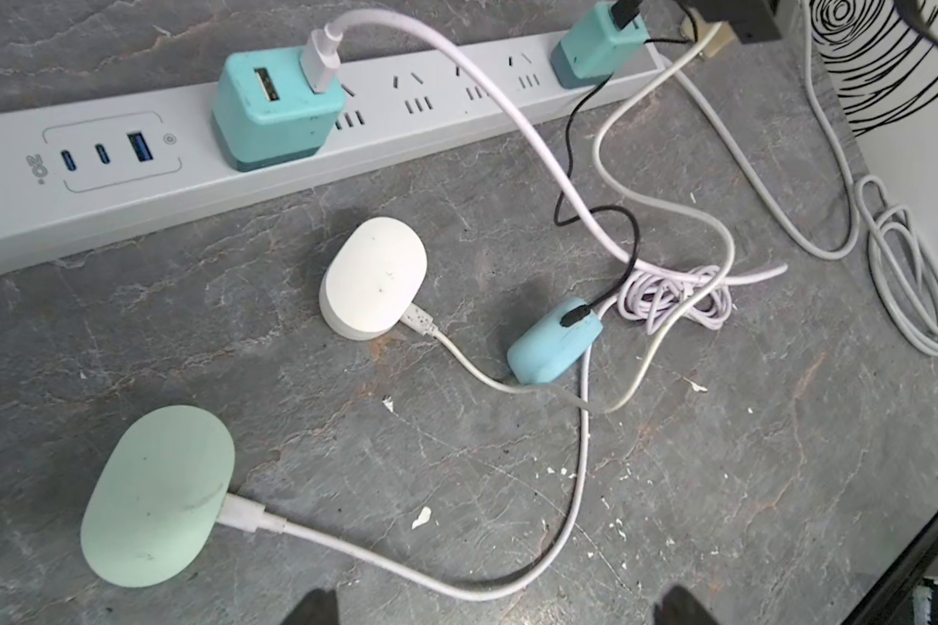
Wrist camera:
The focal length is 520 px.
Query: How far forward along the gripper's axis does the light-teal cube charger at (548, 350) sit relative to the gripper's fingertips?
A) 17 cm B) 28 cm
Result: A)
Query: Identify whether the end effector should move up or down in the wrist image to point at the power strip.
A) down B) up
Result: B)
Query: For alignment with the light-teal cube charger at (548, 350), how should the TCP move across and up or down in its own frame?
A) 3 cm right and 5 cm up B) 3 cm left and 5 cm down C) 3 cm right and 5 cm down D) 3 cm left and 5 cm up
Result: C)
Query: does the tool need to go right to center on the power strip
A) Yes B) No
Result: B)
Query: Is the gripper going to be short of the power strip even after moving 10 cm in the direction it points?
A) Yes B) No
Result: A)
